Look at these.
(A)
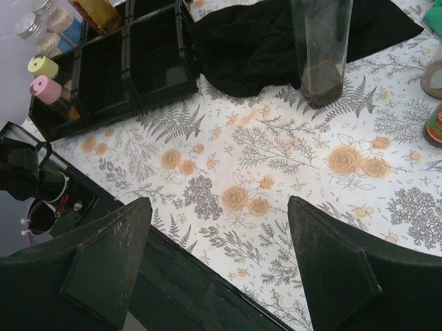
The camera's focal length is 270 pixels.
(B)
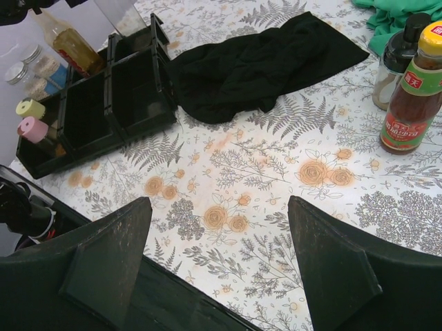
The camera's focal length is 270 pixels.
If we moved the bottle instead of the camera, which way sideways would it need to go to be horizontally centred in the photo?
Left
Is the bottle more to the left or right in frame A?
Right
